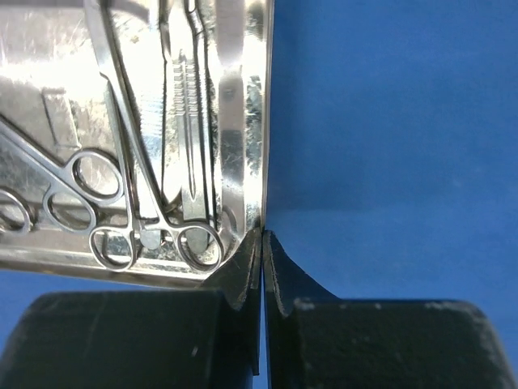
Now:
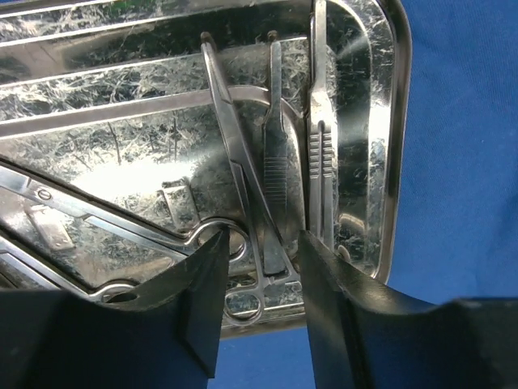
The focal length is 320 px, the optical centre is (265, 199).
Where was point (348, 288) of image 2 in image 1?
on the gripper
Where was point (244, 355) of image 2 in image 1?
hidden
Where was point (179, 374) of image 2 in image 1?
on the gripper
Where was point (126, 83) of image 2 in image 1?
out of view
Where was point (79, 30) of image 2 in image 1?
out of view
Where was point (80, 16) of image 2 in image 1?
out of view
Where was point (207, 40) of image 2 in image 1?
out of view
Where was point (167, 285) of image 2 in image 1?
on the gripper
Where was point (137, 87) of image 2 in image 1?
out of view
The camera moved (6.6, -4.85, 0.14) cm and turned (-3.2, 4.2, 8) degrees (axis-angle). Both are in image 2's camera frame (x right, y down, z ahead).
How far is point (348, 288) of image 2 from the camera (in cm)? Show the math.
Same point in image 1: it moves with the camera, so can't triangulate
Estimated depth ≈ 8.0 cm
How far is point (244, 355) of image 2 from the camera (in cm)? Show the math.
Same point in image 1: hidden, so can't triangulate
Estimated depth ≈ 19.7 cm
